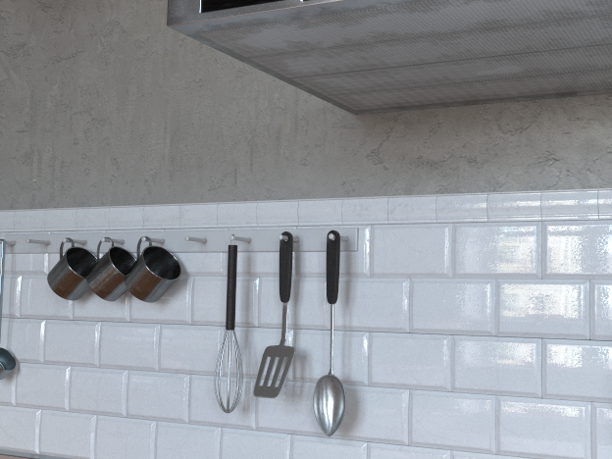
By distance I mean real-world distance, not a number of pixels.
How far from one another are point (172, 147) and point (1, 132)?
0.62m

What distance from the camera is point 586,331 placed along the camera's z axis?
1701 mm

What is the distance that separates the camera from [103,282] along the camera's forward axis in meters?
2.15

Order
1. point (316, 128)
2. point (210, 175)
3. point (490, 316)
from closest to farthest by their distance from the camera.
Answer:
point (490, 316) < point (316, 128) < point (210, 175)

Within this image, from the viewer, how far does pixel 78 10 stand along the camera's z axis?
96.9 inches

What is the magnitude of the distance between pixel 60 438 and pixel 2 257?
51 centimetres

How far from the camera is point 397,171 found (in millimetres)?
1963

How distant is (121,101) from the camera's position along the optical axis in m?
2.36

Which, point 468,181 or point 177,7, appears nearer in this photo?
point 177,7

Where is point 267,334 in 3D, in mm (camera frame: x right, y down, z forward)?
(-90, 246, 2038)

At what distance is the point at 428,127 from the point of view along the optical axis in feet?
6.35

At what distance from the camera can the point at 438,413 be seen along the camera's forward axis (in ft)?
5.99

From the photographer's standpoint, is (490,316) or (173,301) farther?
(173,301)

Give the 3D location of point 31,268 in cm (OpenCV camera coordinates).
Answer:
(-75, 11, 240)

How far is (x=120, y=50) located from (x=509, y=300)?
1.27m

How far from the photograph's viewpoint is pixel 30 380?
7.78ft

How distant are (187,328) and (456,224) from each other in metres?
0.73

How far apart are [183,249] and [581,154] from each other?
97cm

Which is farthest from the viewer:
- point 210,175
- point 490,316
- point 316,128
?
point 210,175

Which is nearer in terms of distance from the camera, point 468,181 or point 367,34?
point 367,34

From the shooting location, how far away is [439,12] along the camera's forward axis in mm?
1281

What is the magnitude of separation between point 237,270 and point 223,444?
41 cm

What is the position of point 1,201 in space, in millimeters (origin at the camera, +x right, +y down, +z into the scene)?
(-880, -81, 2542)
